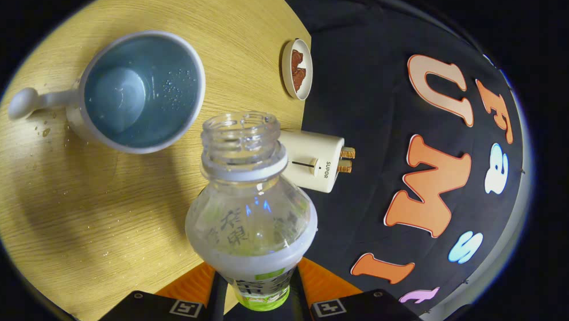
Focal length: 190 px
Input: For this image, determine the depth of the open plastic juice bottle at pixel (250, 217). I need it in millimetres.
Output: 72 mm
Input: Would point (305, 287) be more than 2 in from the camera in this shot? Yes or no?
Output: yes
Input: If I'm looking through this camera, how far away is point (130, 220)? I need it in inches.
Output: 6.1 in
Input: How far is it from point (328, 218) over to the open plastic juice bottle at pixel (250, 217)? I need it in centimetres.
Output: 64.2 cm
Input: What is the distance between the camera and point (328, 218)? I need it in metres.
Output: 0.650 m
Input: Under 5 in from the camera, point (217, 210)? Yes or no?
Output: yes
